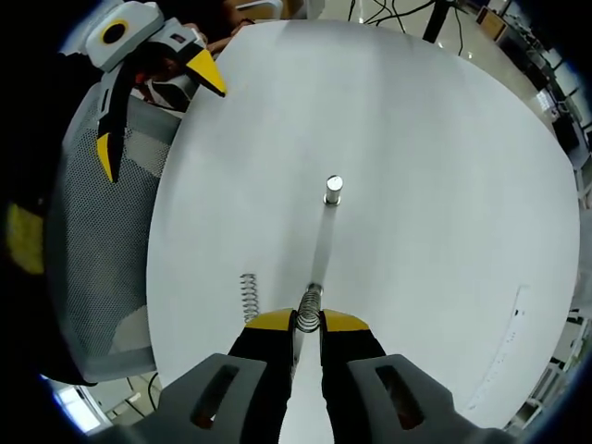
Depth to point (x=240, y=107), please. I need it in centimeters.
21.2 centimetres.

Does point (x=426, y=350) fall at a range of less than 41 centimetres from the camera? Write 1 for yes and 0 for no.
1

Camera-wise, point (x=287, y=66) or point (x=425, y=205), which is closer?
Point (x=425, y=205).

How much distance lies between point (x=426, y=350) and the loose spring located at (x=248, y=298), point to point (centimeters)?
21.8 centimetres.

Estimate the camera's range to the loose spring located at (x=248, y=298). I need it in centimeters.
19.0 centimetres.

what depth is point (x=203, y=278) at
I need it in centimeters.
19.7 centimetres.

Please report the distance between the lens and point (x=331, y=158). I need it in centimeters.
19.4 centimetres.

